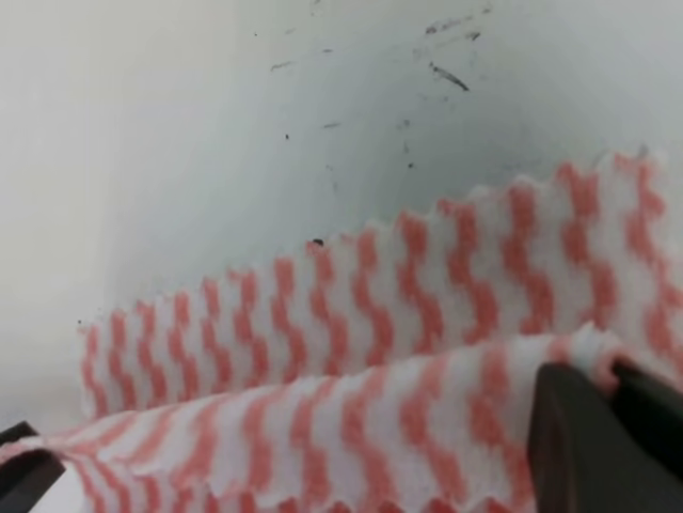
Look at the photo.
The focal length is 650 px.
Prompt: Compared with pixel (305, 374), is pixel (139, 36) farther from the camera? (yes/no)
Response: yes

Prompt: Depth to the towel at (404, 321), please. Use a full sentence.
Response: The camera is separated from the towel at (404, 321) by 0.165 m.

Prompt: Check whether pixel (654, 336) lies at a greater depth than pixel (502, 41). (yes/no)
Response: no

